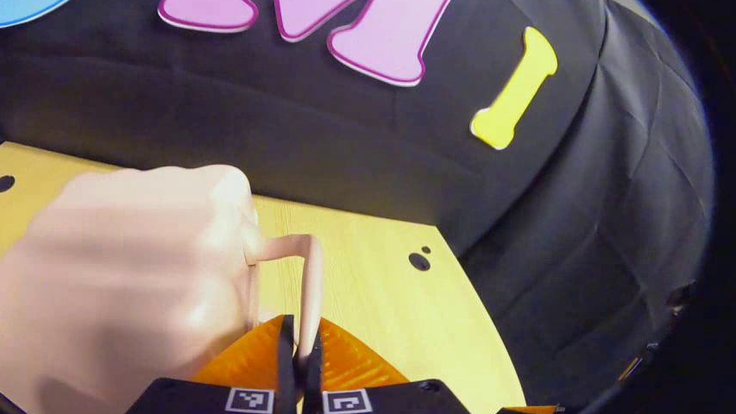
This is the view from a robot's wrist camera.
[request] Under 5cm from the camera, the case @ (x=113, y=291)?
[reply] No.
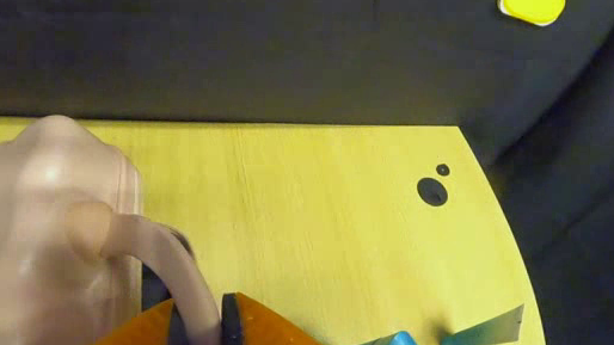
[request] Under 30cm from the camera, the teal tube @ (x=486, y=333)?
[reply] No.
